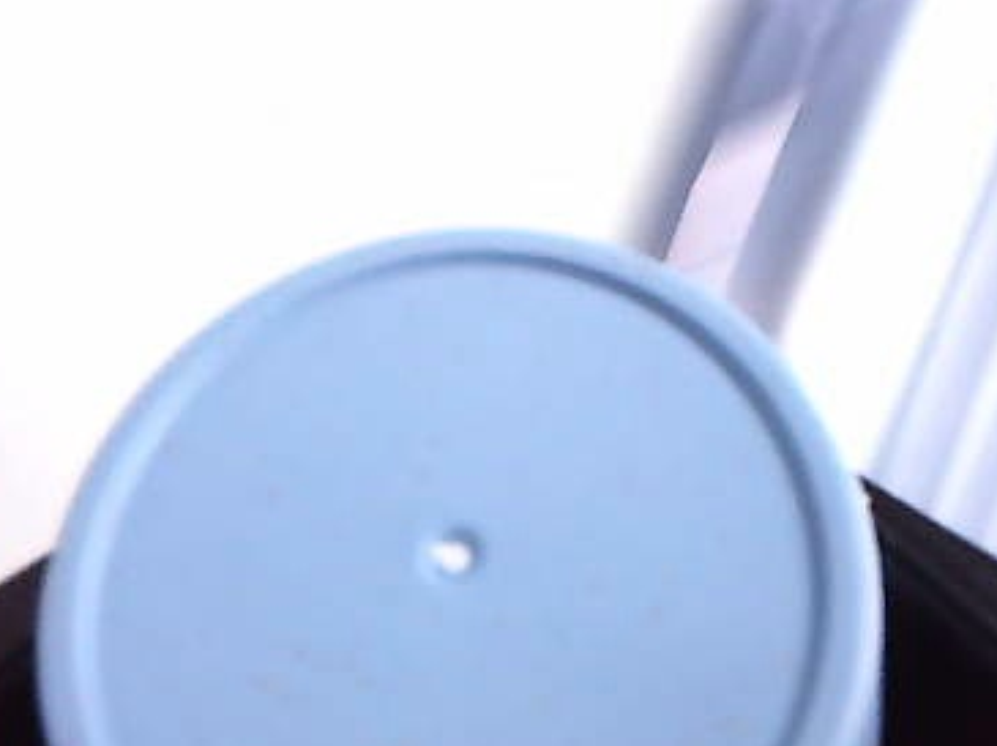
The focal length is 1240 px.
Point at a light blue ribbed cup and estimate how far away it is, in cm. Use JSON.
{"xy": [465, 591], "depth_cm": 8.9}
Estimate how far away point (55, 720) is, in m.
0.084
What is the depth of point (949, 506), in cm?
158.8
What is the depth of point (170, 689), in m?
0.086
